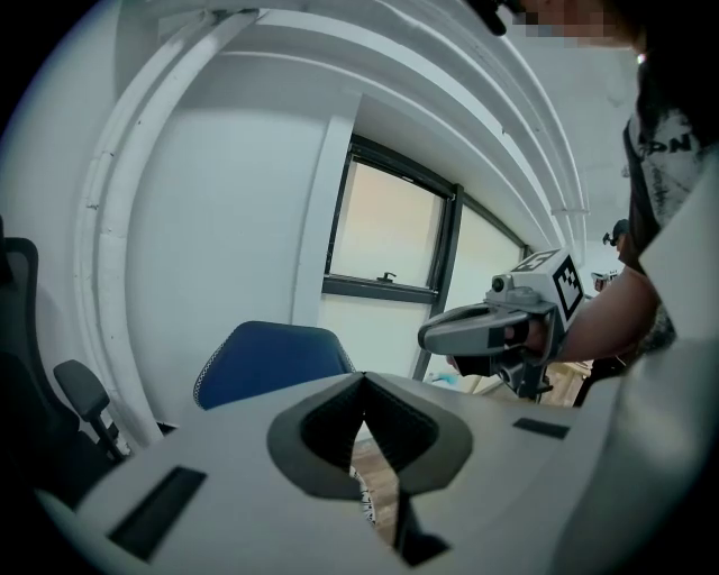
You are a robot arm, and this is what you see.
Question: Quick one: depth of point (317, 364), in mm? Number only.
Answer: 439

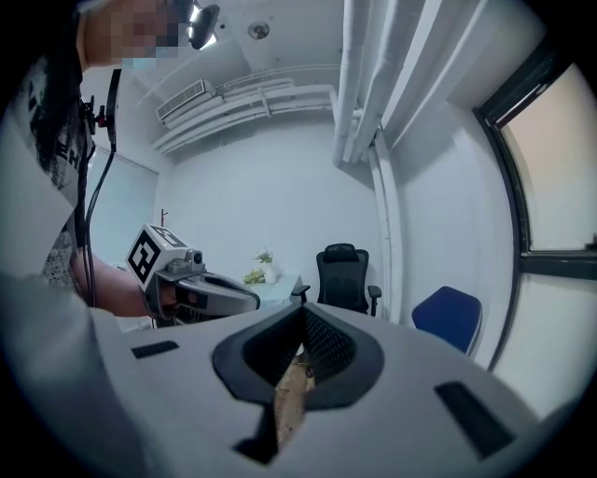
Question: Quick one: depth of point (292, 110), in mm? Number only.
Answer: 1455

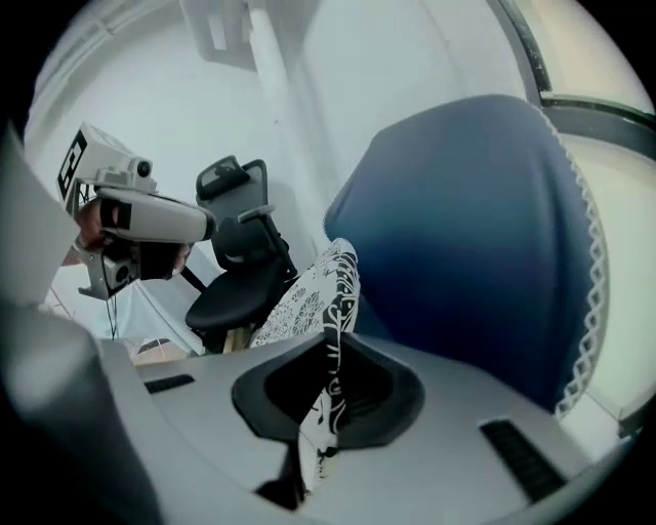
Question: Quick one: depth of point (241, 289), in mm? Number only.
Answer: 632

